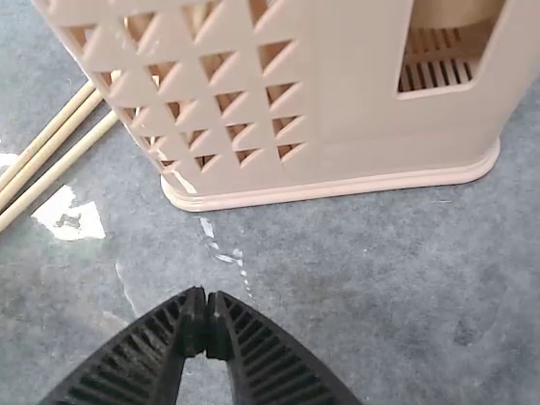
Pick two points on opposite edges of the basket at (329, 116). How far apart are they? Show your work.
Real size ≈ 13.0 cm
Edge pixels: (111, 105), (516, 105)
Apparent size = 516 - 111 = 405 px
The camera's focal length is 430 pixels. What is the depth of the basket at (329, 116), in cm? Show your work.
Distance = focal length * real size / apparent size = 430 * 13.0 / 405 = 13.8 cm
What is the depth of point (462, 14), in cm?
11.5
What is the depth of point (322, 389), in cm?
8.7
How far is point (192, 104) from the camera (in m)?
0.134
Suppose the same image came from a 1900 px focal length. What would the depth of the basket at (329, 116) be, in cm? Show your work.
Distance = focal length * real size / apparent size = 1900 * 13.0 / 405 = 61.0 cm
